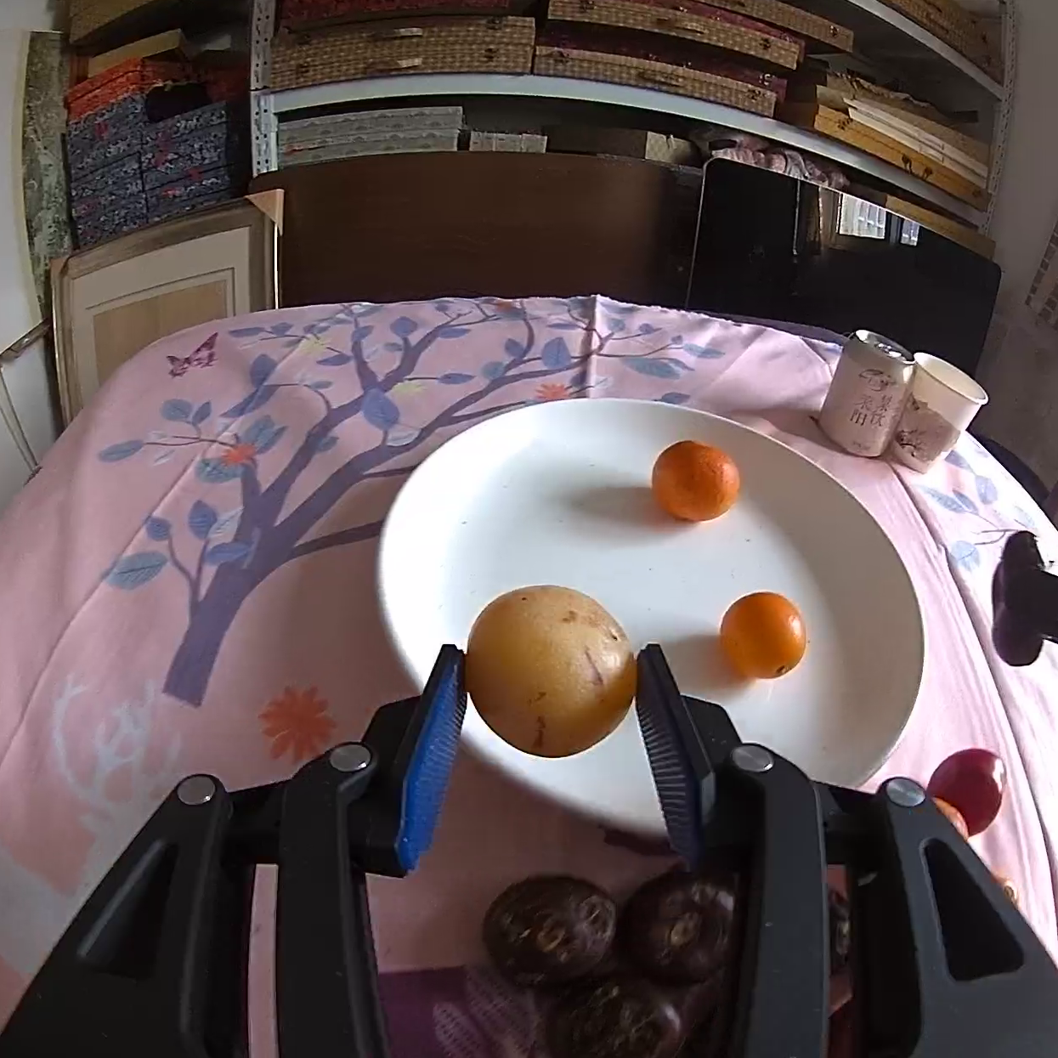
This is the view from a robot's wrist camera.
the depth move for the yellow-brown round fruit at x=548, y=660 to reach the white oval plate at x=539, y=495, relative to the camera, is farther
Vertical direction in the photo, the yellow-brown round fruit at x=548, y=660 to the white oval plate at x=539, y=495: up.
